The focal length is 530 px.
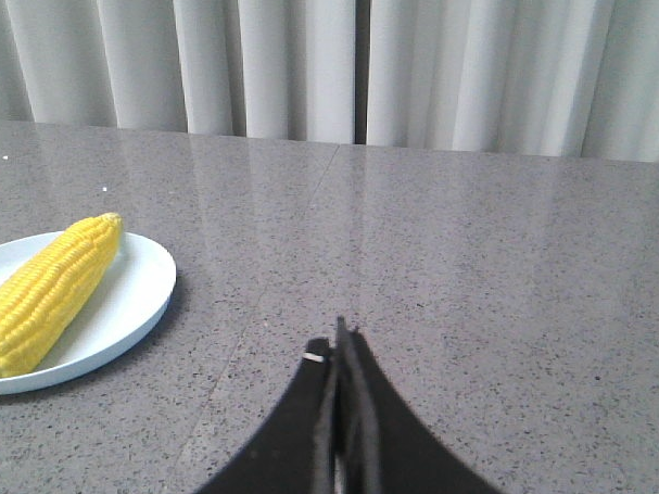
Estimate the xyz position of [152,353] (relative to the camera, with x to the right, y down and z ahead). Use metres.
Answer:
(-0.119, 0.072, 0.365)

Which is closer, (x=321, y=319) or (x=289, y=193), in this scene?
(x=321, y=319)

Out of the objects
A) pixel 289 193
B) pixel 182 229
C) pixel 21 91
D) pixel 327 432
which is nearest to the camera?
pixel 327 432

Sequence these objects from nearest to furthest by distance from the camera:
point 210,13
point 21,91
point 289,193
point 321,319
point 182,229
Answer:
point 321,319
point 182,229
point 289,193
point 210,13
point 21,91

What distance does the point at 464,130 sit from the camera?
0.70 metres

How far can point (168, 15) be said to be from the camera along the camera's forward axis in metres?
0.72

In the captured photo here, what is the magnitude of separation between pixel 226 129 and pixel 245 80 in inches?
3.26

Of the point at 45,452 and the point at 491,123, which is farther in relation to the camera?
the point at 491,123

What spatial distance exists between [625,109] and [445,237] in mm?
349

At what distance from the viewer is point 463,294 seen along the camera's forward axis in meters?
0.42

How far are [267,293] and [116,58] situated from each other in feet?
1.62

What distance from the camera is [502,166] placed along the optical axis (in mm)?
665

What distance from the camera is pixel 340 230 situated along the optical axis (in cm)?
51.6

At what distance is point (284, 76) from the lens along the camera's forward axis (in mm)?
730

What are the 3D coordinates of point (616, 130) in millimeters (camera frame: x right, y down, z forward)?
(367, -149, 687)

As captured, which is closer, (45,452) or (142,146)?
(45,452)

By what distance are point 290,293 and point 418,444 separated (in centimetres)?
35.5

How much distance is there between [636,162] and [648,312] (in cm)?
34.6

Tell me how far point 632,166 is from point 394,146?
0.30 metres

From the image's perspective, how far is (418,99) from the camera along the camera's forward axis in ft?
2.33

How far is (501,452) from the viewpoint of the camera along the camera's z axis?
297 mm

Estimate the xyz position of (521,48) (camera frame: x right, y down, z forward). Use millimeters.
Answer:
(237, -246, 659)

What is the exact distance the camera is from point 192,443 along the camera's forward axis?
0.30 meters
